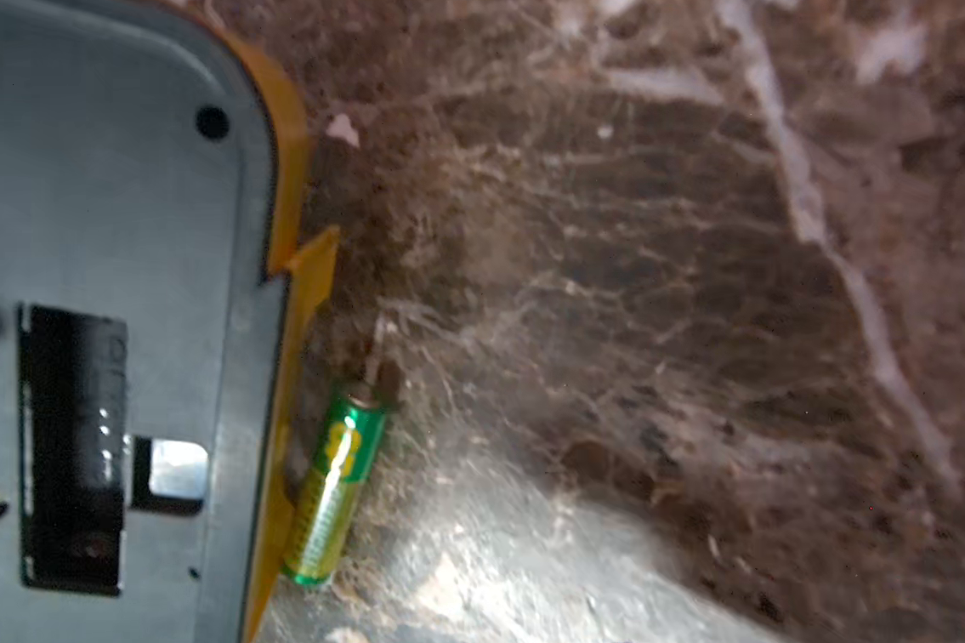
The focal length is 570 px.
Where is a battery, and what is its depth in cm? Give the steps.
Position in the image: (335, 490)
Opposite edges: (299, 583), (363, 403)
Apparent size = sqrt((363 - 299)^2 + (583 - 403)^2) = 191 px
Actual size: about 4.4 cm
Depth = focal length * actual size / apparent size = 570 * 4.4 / 191 = 13.1 cm
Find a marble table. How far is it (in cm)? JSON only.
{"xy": [754, 282], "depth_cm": 9.6}
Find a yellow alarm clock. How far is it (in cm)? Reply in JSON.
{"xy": [73, 157], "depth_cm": 8.2}
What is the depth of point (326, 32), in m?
0.129
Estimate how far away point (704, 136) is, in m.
0.097
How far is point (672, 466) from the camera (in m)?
0.107
